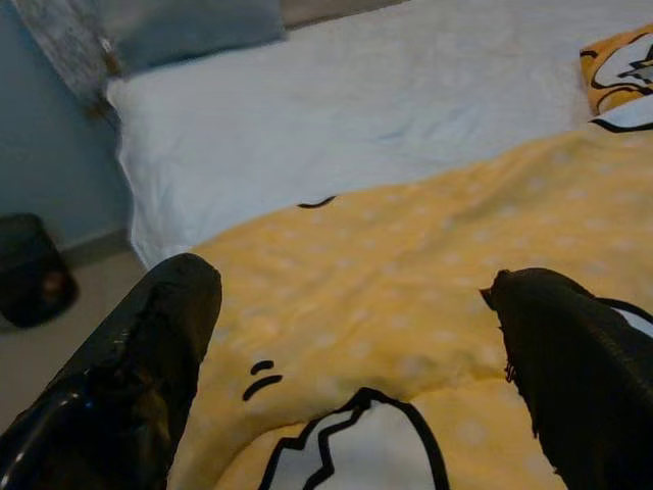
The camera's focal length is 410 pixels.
The surface at x=472, y=207 is at a depth of 28.7 centimetres.
The scene depth at the surface at x=454, y=72 is 64.3 centimetres.
Along the camera's viewing axis, the surface at x=437, y=43 is 79.5 centimetres out.
Of the two, the surface at x=454, y=47 and the surface at x=554, y=125, the farther is the surface at x=454, y=47.
Measured from the camera, the surface at x=478, y=206 is 28.6 centimetres away.
The distance between the lens and the surface at x=179, y=22 is 91.6 centimetres.
